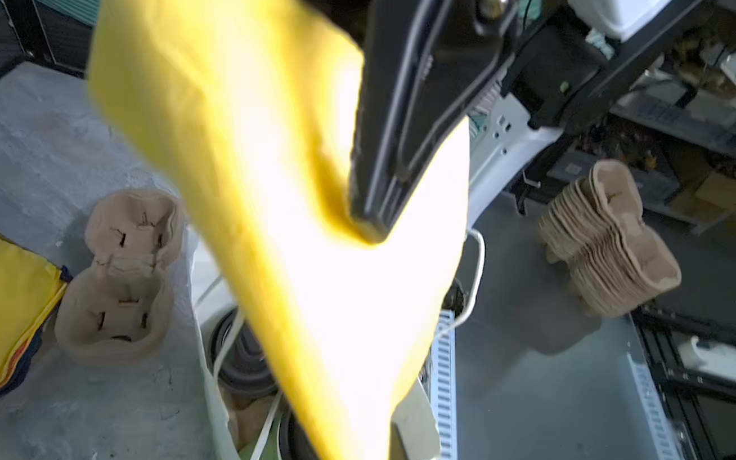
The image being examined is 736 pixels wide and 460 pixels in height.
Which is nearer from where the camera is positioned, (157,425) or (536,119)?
(536,119)

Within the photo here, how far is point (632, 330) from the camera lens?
2.332 ft

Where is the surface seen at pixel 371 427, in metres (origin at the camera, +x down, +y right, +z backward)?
(0.036, 0.001, -0.076)

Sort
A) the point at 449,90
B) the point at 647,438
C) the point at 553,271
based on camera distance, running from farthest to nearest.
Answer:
the point at 553,271
the point at 647,438
the point at 449,90

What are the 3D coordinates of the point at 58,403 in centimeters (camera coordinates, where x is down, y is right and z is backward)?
(18.0, -34.3, -42.6)

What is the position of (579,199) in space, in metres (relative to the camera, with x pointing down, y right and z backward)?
(-0.051, 0.374, -0.667)

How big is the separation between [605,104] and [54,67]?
921 mm

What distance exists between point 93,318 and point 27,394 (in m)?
0.096

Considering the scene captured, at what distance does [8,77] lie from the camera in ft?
2.186

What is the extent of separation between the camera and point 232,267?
6.8 cm

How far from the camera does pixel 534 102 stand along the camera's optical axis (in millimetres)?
359

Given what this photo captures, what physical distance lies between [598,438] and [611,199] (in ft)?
1.212

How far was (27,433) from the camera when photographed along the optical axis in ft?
1.330

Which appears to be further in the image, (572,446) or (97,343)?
(572,446)

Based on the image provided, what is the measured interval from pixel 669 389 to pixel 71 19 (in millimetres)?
1245

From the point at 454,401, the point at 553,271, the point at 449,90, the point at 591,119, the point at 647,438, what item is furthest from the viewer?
the point at 553,271

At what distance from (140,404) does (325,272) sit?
0.485 metres

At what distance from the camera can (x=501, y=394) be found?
1.866 ft

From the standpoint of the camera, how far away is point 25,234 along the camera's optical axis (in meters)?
0.522

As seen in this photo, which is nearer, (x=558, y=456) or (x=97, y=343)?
(x=97, y=343)

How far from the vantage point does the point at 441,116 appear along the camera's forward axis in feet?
0.256

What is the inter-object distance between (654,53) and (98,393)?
0.635 metres

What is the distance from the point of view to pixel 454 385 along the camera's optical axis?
553 millimetres
